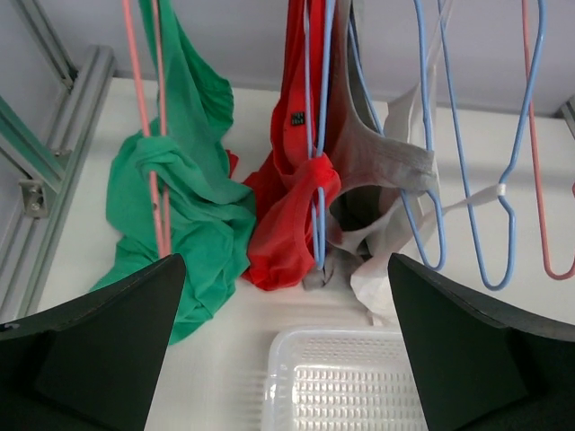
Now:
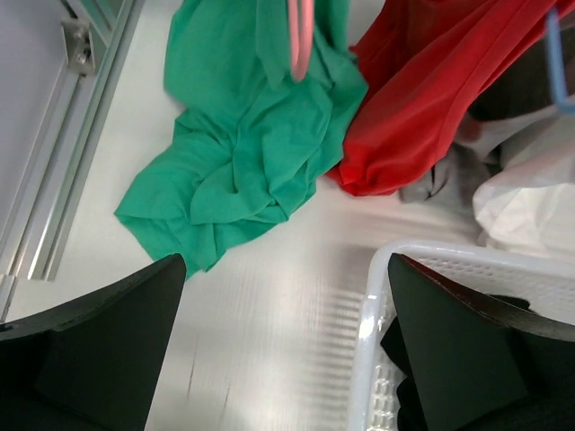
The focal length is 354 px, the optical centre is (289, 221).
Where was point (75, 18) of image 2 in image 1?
[31, 179]
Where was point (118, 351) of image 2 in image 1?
on the gripper
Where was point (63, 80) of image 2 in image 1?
[19, 223]
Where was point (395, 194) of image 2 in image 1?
[300, 284]
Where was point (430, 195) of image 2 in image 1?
[324, 283]
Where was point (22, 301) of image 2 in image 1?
out of view
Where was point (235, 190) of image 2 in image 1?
hidden
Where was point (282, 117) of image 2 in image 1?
[198, 240]
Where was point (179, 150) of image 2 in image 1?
[120, 272]
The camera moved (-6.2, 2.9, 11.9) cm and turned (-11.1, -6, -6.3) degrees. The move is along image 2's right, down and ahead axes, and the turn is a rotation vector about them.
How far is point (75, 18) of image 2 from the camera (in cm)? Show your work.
Same point in image 1: (31, 179)
Lens distortion: small
Corrected for the turn = (31, 179) rotated by (11.1, 6, 6.3) degrees = (83, 86)
Shift in y = 86 - 18 = 68 px
Pixels from centre = 86 - 221 = -135 px
Depth = (focal length * move down - pixels from centre * move ahead) / shift = (354 * 2.9 - (-135) * 11.9) / 68 = (1026.6 - (-1606.5)) / 68 = 2633.1 / 68 = 38.7 cm
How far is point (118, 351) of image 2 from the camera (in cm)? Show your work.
Same point in image 1: it moves with the camera, so can't triangulate
Estimated depth ~ 9.4 cm
